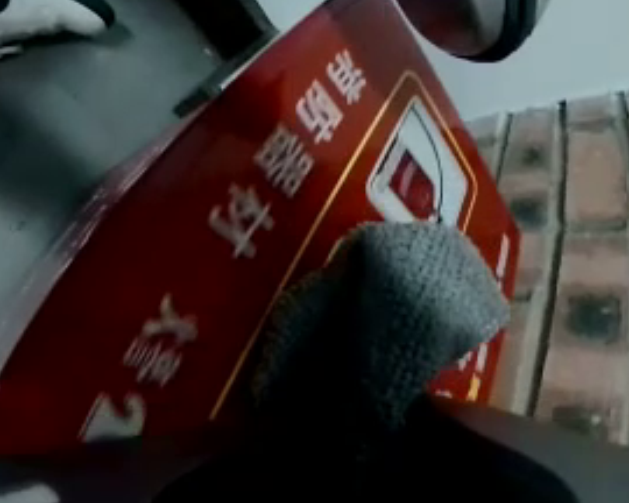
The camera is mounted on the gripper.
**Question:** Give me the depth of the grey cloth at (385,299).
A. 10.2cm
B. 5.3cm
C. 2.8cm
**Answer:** A.

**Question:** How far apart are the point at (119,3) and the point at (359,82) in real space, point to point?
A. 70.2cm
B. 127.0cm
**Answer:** A.

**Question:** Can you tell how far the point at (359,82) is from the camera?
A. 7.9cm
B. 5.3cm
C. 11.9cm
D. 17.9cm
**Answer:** C.

